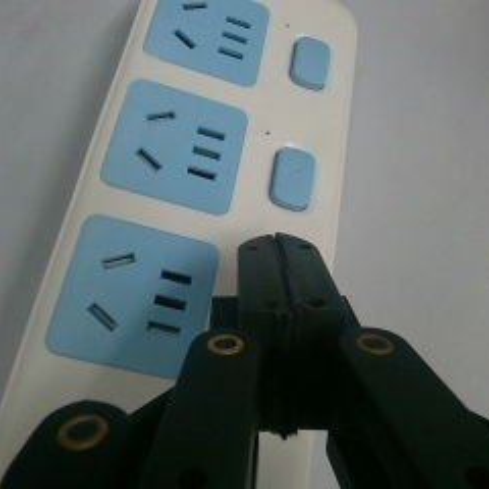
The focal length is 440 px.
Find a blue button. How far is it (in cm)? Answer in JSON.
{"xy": [294, 176], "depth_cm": 12.5}
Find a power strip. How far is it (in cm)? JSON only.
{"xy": [212, 170], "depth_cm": 12.1}
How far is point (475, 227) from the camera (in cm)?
17.4
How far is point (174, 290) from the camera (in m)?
0.11
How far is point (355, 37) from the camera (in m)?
0.15
